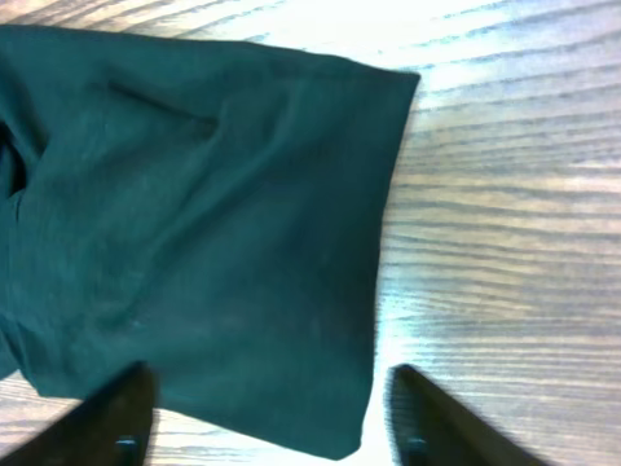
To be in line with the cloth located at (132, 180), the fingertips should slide 6.8 cm to the left.
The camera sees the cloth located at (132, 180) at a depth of 20.6 cm.
